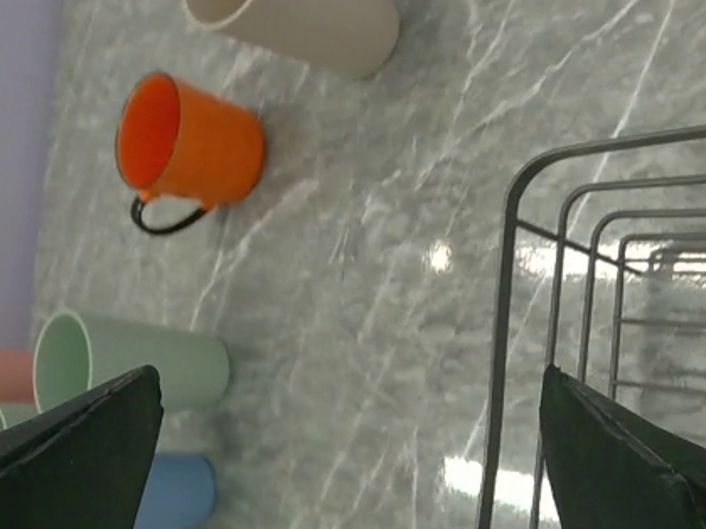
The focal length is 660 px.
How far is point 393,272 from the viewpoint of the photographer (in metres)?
0.446

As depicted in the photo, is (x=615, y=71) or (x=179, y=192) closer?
(x=615, y=71)

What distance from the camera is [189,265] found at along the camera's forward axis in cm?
59.9

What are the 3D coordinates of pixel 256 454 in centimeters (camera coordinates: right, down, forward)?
(-7.5, 14.9, 51.3)

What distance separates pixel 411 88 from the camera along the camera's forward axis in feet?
1.492

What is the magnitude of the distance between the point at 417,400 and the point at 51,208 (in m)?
0.569

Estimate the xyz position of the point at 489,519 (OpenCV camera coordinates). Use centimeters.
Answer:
(5.5, 10.3, 25.9)

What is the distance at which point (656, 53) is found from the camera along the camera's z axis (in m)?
0.348

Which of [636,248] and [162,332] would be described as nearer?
[636,248]

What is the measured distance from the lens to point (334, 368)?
1.541ft

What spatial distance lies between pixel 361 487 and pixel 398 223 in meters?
0.181

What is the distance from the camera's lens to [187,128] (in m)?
0.486

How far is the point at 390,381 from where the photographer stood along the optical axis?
43.7 cm

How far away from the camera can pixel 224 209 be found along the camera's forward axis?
1.882ft

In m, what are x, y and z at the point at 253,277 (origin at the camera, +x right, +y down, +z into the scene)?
(-0.080, 0.011, 0.540)

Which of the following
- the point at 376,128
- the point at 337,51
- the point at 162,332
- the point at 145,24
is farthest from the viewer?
the point at 145,24

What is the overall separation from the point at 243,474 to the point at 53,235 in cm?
42.5

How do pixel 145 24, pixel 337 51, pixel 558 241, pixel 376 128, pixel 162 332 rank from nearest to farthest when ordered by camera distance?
1. pixel 558 241
2. pixel 337 51
3. pixel 376 128
4. pixel 162 332
5. pixel 145 24

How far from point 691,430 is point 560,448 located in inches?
8.90

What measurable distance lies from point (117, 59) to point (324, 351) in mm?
443

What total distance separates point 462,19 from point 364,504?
32.6 centimetres

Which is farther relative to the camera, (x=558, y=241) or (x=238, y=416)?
(x=238, y=416)

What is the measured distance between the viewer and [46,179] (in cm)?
81.5
